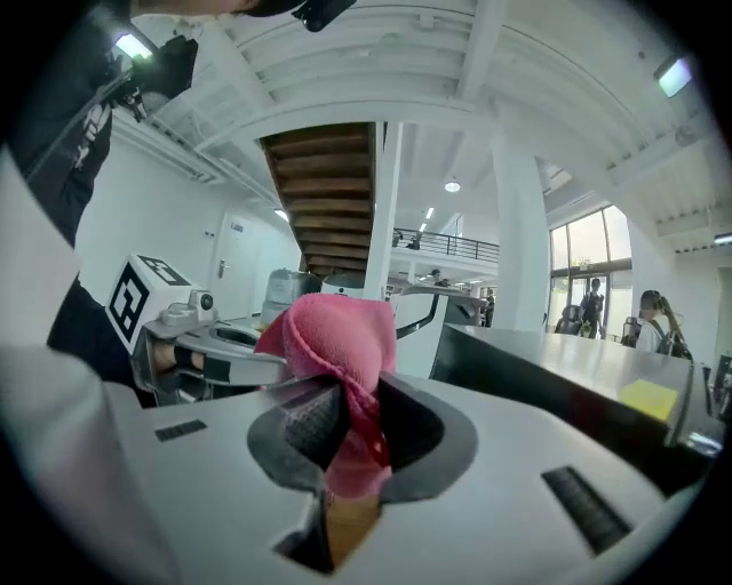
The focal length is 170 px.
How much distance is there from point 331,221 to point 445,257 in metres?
5.22

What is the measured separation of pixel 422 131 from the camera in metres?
3.76

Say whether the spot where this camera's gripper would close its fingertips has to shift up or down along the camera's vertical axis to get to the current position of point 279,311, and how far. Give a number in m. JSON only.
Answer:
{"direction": "down", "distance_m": 0.220}

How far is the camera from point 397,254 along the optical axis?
636.9 cm

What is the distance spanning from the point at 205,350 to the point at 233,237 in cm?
355.8

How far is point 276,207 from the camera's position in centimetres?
284.8

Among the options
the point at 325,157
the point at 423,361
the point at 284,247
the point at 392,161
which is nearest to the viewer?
the point at 392,161

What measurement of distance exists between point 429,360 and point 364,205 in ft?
6.03

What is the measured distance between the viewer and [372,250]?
1092mm

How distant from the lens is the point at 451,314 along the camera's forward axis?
122.4 cm

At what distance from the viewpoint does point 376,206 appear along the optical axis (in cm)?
109.4

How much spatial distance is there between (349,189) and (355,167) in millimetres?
257

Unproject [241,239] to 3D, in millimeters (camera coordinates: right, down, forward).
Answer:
(-2322, -959, 2872)

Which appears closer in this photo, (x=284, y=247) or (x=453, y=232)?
(x=284, y=247)

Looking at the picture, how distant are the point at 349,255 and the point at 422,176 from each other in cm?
507.1

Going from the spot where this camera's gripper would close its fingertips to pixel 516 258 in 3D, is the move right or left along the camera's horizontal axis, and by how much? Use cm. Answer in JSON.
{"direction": "right", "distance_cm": 88.1}

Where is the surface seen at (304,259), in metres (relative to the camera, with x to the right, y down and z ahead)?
(-1.037, -0.524, 2.992)

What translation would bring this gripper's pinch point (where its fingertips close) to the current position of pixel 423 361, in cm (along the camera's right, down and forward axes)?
(48.1, 51.1, 113.7)

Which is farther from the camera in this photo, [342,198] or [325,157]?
[342,198]

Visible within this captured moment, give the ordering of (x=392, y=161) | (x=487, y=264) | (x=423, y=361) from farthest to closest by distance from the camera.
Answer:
(x=487, y=264) > (x=423, y=361) > (x=392, y=161)

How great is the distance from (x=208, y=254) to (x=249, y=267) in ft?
3.16

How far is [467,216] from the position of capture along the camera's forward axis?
233.42 inches

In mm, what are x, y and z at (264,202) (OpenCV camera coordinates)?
(-1922, -1700, 2932)

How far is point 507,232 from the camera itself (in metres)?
0.88

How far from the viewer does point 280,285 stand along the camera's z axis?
2006 mm

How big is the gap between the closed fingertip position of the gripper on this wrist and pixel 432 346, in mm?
1314
